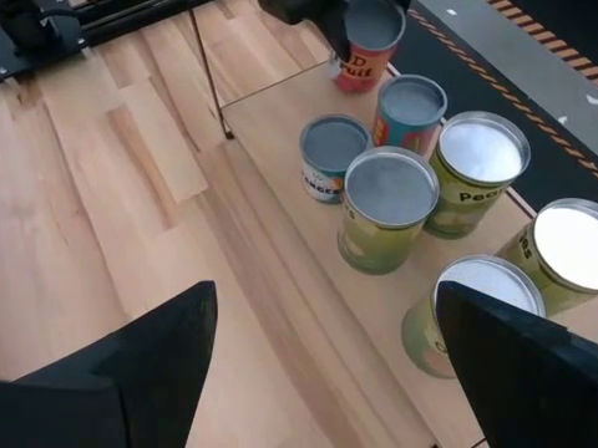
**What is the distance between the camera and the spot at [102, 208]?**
Approx. 46.1 cm

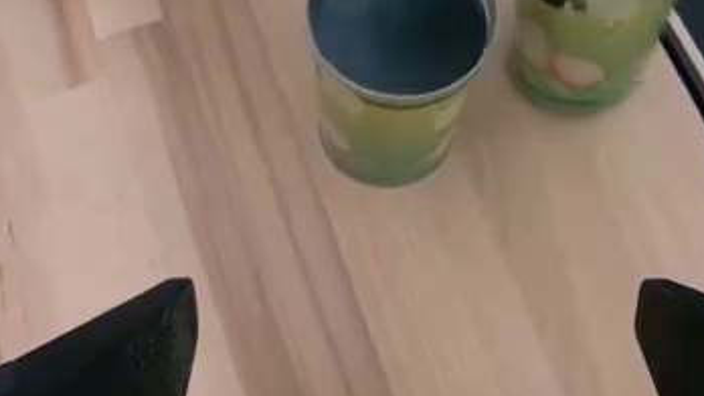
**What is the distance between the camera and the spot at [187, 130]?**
Approx. 37.7 cm

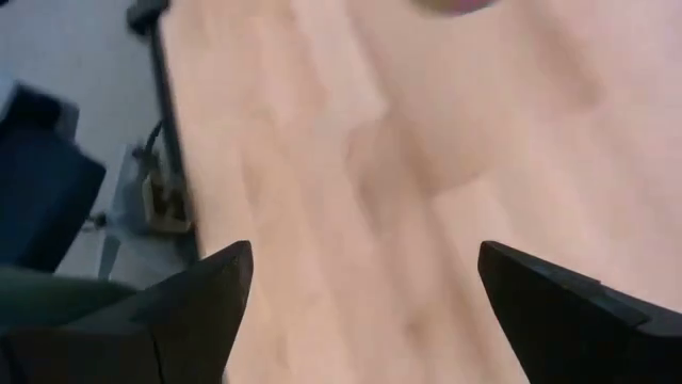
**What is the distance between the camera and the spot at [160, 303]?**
Approx. 6.6 cm

